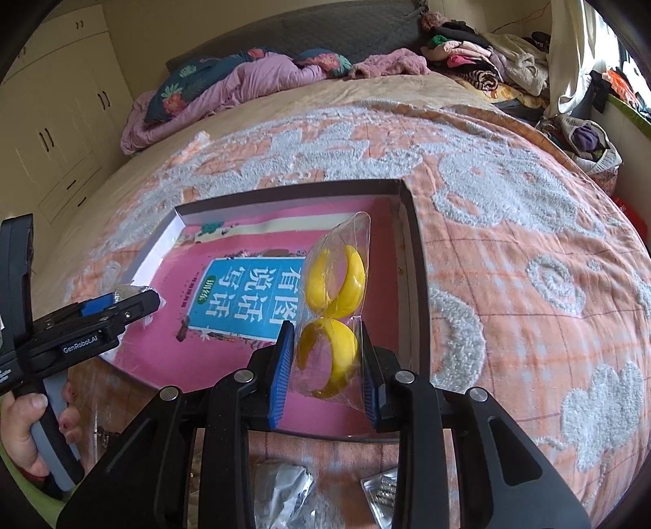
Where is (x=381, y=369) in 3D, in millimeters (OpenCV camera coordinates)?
(20, 35, 79)

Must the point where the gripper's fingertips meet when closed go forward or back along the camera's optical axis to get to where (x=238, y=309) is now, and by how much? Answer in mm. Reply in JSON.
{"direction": "forward", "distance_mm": 76}

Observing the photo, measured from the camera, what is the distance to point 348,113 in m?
0.53

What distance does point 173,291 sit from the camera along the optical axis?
0.24 meters

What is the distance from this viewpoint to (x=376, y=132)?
422 mm

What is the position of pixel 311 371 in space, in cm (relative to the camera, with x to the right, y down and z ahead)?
(-0.5, 4.6, 10.4)

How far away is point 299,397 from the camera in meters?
0.15

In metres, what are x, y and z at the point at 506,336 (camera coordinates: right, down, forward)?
(0.132, 0.050, 0.139)

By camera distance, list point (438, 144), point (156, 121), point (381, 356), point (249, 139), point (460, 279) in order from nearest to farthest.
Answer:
point (381, 356)
point (460, 279)
point (438, 144)
point (249, 139)
point (156, 121)

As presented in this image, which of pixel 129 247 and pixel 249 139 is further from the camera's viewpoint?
pixel 249 139

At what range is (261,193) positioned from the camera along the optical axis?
276 mm

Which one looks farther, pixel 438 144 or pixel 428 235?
pixel 438 144

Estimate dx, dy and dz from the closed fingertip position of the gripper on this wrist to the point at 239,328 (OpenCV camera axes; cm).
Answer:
(-7.0, 1.4, 6.4)

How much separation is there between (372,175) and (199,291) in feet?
0.83

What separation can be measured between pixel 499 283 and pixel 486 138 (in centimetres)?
36.5

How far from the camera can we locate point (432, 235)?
0.725 ft

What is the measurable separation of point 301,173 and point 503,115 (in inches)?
19.13

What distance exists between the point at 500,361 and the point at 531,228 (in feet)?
0.54

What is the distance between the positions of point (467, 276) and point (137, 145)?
5.799 ft

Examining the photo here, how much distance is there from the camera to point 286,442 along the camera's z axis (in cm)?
13.5

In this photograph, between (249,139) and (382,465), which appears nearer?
(382,465)

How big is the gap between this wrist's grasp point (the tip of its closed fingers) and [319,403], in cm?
5.3

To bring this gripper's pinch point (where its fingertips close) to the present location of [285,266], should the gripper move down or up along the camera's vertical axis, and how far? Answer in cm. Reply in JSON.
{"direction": "up", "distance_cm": 3.7}

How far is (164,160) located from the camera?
72.6 cm

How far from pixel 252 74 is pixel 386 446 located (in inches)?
59.14

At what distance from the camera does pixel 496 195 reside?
0.24 meters

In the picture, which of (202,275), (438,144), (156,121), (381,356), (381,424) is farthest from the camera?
(156,121)
